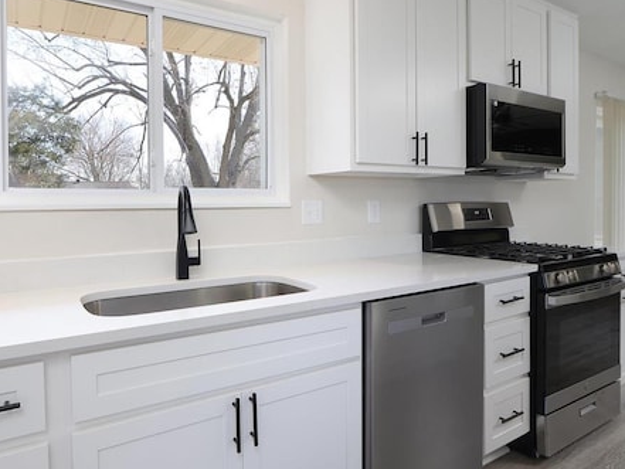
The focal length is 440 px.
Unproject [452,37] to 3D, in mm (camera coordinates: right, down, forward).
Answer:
(685, -976, 2294)

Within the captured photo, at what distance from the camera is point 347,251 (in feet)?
7.66

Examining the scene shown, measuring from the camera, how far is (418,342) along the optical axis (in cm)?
164

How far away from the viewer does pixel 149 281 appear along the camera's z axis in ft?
5.56

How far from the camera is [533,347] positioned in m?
2.14

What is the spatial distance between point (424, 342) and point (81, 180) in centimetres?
145

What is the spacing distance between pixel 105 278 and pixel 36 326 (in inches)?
24.0

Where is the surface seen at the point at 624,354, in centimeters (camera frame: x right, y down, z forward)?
(195, 76, 302)

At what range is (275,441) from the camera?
1341mm

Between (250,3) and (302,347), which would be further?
(250,3)

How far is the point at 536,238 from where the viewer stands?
3.47m

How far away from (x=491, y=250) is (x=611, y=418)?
1065 mm

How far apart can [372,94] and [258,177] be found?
65 centimetres

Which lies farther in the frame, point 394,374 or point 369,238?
point 369,238

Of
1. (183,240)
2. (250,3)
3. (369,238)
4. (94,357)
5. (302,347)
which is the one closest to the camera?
(94,357)

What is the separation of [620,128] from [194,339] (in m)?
4.44

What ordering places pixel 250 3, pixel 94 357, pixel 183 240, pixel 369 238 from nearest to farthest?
pixel 94 357
pixel 183 240
pixel 250 3
pixel 369 238

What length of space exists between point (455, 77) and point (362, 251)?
993 millimetres

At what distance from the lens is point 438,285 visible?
1.71 m

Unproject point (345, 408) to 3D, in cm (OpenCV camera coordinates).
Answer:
(10, 58, 150)

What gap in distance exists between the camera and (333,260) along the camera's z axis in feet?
7.47

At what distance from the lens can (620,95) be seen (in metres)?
4.21
